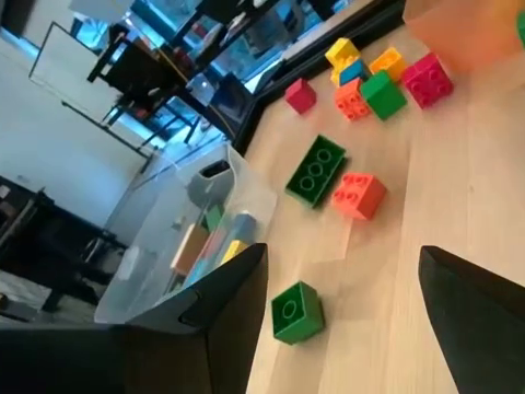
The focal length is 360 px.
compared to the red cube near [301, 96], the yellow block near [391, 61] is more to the right in this shot.
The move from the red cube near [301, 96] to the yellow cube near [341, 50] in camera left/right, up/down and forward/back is 5.1 cm to the right, 5.0 cm up and 2.7 cm back.
